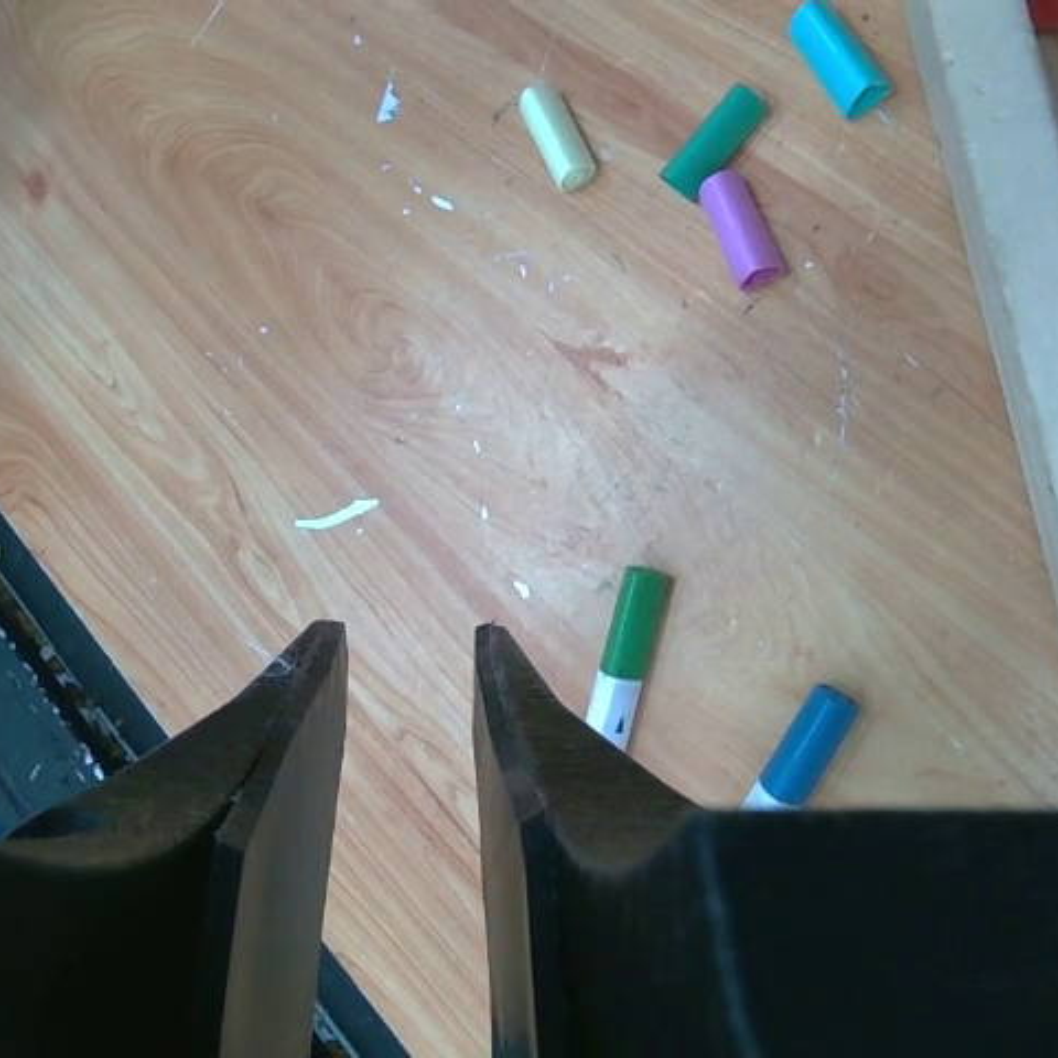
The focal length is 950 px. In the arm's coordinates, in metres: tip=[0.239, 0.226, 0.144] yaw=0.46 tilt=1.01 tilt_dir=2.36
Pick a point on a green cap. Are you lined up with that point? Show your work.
Green cap: at (646, 583)
Going straight down, the gripper lands at: (640, 621)
Error right in the image ≈ 0.002 m
Error up in the image ≈ 0.010 m
Image right, in the arm's axes = (cos(yaw), sin(yaw)) = (cos(0.46), sin(0.46)) = (0.896, 0.444)
Image up, in the arm's axes = (-sin(yaw), cos(yaw)) = (-0.444, 0.896)
Move = error right · image right + error up · image up = 0.002 · (0.896, 0.444) + 0.010 · (-0.444, 0.896) = (-0.003, 0.010) m
Target = tip + move = (0.239, 0.226) + (-0.003, 0.010) = (0.236, 0.236) m
Distance to move = √((-0.003)² + 0.010²) = 0.010 m
Lined up (within 0.02 m)? 0.010 < 0.02, so yes
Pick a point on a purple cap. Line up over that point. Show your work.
Purple cap: at (726, 197)
Going straight down, the gripper lands at: (640, 621)
Error right in the image ≈ 0.026 m
Error up in the image ≈ 0.111 m
Image right, in the arm's axes = (cos(yaw), sin(yaw)) = (cos(0.46), sin(0.46)) = (0.896, 0.444)
Image up, in the arm's axes = (-sin(yaw), cos(yaw)) = (-0.444, 0.896)
Move = error right · image right + error up · image up = 0.026 · (0.896, 0.444) + 0.111 · (-0.444, 0.896) = (-0.026, 0.111) m
Target = tip + move = (0.239, 0.226) + (-0.026, 0.111) = (0.213, 0.337) m
Distance to move = √((-0.026)² + 0.111²) = 0.114 m
Lined up already (within 0.02 m)? 0.114 ≥ 0.02, so no
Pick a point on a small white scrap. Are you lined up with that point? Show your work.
Small white scrap: at (355, 508)
Going straight down, the gripper lands at: (640, 621)
Error right in the image ≈ -0.098 m
Error up in the image ≈ 0.035 m
Image right, in the arm's axes = (cos(yaw), sin(yaw)) = (cos(0.46), sin(0.46)) = (0.896, 0.444)
Image up, in the arm's axes = (-sin(yaw), cos(yaw)) = (-0.444, 0.896)
Move = error right · image right + error up · image up = -0.098 · (0.896, 0.444) + 0.035 · (-0.444, 0.896) = (-0.103, -0.012) m
Target = tip + move = (0.239, 0.226) + (-0.103, -0.012) = (0.136, 0.214) m
Distance to move = √((-0.103)² + (-0.012)²) = 0.104 m
Lined up (within 0.02 m)? 0.104 ≥ 0.02, so no
